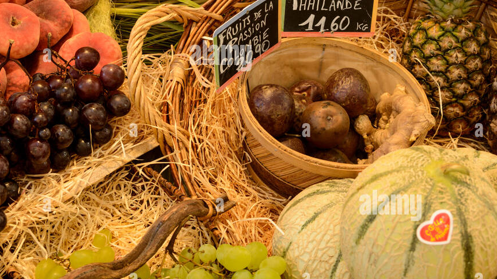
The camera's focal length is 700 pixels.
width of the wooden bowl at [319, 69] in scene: 17.2 centimeters
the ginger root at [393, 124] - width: 6.4 centimeters
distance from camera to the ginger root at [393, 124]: 63.5 centimeters
